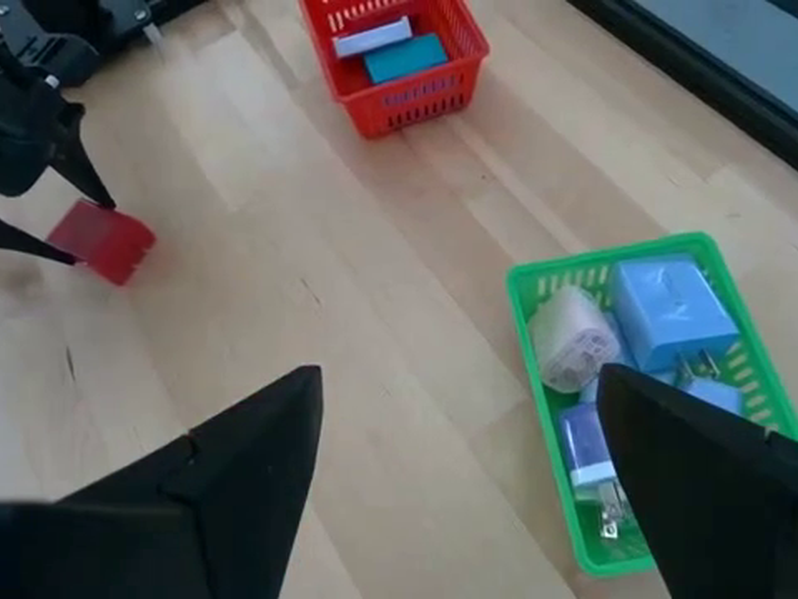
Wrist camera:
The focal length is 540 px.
Question: How wide is the red block @ [95, 233] where the fingers would close on it?
Answer: 43 mm.

Question: How long is the red block @ [95, 233] in reality?
Answer: 61 mm.

Question: Measure the width of the pale blue block @ [675, 321] from the image.
Answer: 48 mm.

Question: How do the red block @ [95, 233] and the pale blue block @ [675, 321] compare, which is closer to the camera?
Answer: The pale blue block.

Question: What's the depth to the green basket?
Answer: 232 mm.

